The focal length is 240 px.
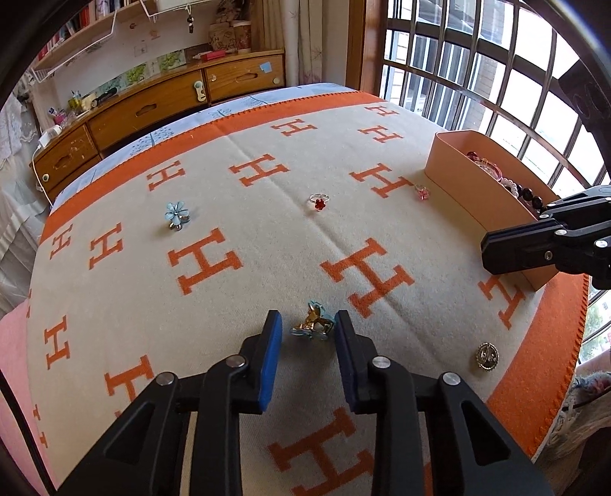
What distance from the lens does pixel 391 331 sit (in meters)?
0.125

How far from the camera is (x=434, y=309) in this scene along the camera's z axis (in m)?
0.132

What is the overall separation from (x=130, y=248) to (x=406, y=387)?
0.711 feet

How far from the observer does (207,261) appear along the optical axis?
6.11 inches

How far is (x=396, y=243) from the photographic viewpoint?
162mm

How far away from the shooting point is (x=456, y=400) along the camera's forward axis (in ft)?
0.177

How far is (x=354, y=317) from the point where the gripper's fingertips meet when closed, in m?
0.030

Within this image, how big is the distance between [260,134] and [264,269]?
20.4 centimetres

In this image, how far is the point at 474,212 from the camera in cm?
17.6

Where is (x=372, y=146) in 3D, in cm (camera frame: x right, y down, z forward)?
(8.0, -13.2, 24.5)

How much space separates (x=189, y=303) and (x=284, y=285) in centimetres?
6.3

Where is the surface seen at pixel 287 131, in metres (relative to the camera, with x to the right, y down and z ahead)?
(-0.021, -0.163, 0.268)

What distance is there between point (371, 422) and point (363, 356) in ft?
0.163

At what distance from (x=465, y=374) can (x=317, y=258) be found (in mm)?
125

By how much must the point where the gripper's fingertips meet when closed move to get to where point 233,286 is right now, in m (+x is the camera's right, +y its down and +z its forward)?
(-0.044, -0.017, 0.013)

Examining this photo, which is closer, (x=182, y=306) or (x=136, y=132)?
(x=182, y=306)

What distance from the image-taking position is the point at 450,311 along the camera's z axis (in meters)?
0.130

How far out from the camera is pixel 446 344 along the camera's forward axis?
0.118 meters

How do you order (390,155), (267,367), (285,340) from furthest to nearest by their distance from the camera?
(390,155) → (285,340) → (267,367)

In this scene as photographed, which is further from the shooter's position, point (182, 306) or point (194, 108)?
point (194, 108)

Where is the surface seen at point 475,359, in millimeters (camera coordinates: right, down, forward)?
(109, 64, 109)

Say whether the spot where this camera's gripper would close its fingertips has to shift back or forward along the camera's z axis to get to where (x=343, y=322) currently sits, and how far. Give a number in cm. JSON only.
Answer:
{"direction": "back", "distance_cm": 2.2}

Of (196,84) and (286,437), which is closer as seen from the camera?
(286,437)

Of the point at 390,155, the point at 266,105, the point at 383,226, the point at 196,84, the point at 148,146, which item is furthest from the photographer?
the point at 196,84

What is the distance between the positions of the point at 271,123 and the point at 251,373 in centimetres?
31.3

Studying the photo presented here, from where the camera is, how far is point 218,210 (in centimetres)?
18.4

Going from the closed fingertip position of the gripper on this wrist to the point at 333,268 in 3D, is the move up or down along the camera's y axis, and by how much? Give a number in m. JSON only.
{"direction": "up", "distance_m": 0.029}
